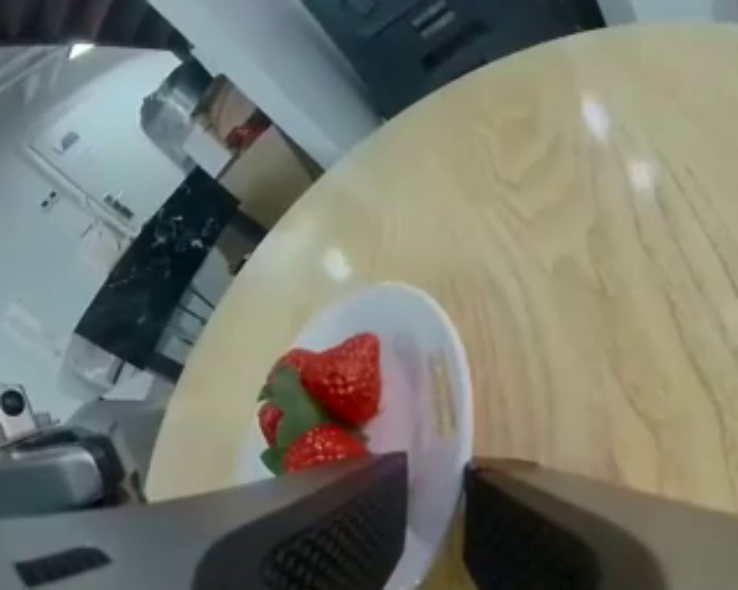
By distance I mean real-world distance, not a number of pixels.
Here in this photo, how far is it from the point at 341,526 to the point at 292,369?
0.080 m

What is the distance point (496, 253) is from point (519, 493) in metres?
0.099

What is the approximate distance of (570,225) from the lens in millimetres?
123

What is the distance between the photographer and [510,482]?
8.5cm

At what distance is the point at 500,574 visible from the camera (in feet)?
0.263

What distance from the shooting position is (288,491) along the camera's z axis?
0.080 meters

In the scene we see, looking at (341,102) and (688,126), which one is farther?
(341,102)

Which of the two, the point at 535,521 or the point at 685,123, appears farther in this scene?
the point at 685,123

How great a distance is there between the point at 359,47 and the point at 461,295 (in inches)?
36.09

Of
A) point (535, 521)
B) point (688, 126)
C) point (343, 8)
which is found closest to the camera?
point (535, 521)

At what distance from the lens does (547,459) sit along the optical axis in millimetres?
85

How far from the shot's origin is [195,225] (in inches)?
30.35

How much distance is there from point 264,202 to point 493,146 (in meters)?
0.958

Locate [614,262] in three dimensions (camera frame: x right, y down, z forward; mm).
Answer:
(83, -11, 101)

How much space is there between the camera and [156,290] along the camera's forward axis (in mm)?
666

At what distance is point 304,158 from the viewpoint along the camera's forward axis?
3.157 ft

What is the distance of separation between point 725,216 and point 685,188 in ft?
0.067

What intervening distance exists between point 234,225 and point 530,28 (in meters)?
0.901

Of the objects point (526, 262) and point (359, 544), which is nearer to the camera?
point (359, 544)

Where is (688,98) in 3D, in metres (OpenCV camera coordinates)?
(0.149, -0.096, 0.110)

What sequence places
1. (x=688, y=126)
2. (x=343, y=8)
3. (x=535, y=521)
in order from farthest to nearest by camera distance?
(x=343, y=8)
(x=688, y=126)
(x=535, y=521)

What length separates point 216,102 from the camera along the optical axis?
1.268 m

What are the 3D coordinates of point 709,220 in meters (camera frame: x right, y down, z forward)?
(0.112, -0.025, 0.081)
